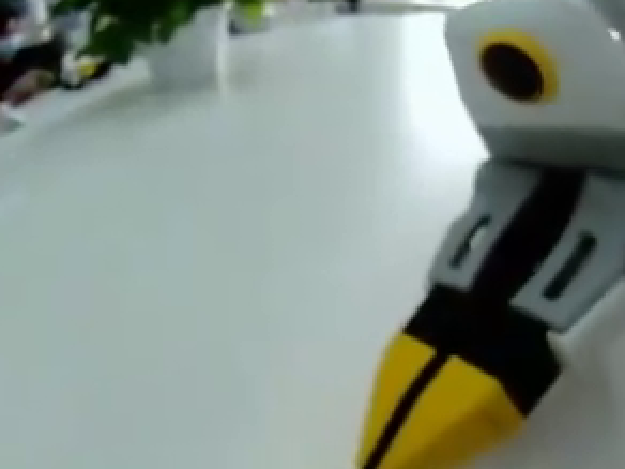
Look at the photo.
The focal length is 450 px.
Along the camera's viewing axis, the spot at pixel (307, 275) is 244 mm out.
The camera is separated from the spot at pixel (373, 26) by 1242 mm.
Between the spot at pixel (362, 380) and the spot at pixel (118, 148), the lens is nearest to the spot at pixel (362, 380).
